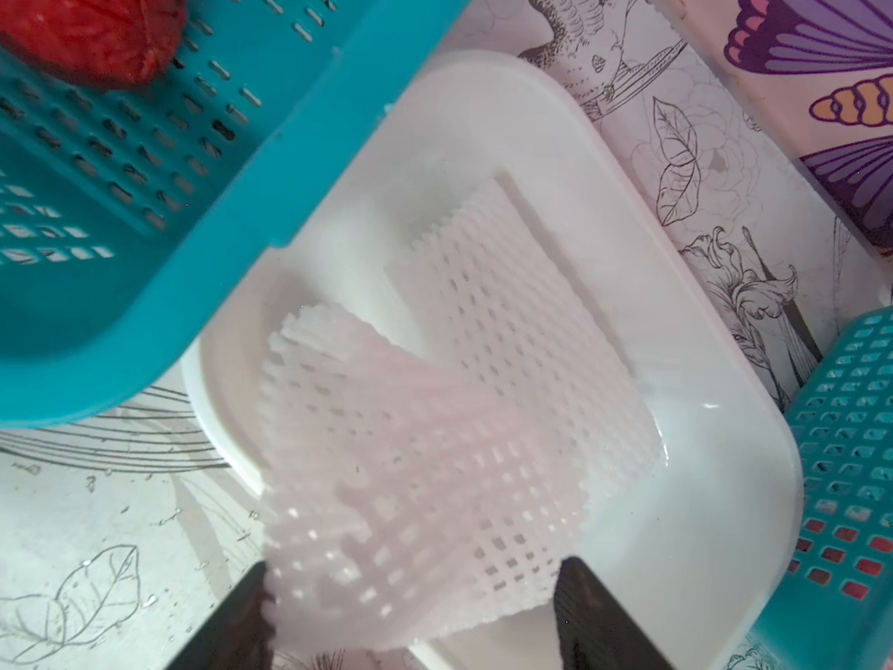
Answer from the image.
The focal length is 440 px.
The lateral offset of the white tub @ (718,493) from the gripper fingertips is 5.6 inches right.
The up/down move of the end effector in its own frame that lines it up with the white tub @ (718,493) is 2.8 inches down.
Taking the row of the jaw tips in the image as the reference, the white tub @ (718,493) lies above it.
